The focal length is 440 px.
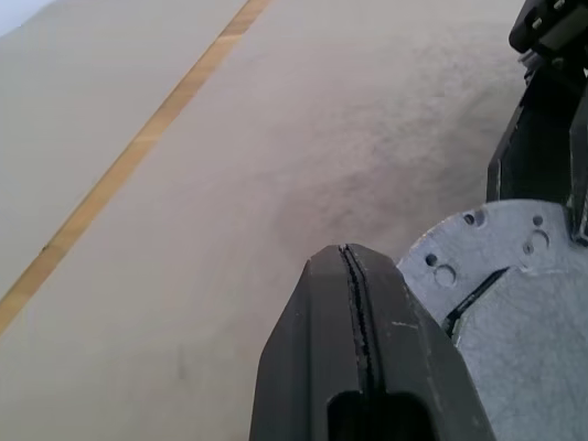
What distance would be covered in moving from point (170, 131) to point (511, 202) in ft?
0.706

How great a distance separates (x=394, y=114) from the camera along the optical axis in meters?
0.225

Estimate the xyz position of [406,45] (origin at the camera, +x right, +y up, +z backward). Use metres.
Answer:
(0.071, 0.111, -0.273)

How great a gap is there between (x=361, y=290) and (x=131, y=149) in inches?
9.28

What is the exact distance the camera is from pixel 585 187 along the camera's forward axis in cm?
11.5

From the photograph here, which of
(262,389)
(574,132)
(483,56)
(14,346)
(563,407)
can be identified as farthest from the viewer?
(483,56)

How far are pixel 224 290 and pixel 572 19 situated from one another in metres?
0.155

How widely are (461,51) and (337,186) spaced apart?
0.129 m

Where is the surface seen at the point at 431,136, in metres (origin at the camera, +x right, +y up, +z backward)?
(0.066, 0.040, -0.206)

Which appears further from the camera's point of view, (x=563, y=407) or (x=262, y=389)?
(x=563, y=407)

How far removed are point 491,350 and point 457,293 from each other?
15 millimetres

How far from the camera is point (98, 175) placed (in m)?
0.260

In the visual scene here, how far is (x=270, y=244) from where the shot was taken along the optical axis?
7.19 inches

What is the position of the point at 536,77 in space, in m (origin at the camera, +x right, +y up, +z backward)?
(0.089, 0.053, -0.156)

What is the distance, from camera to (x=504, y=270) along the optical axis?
4.20 inches

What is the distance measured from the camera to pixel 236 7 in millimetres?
410

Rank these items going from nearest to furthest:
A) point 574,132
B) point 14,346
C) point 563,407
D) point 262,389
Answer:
point 262,389 → point 563,407 → point 574,132 → point 14,346

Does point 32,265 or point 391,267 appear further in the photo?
point 32,265

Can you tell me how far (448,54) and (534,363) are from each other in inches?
8.18

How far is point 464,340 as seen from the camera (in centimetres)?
9.9

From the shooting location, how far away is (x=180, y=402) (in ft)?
0.464

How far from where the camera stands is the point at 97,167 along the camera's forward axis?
26.6 cm

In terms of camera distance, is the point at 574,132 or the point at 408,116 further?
the point at 408,116
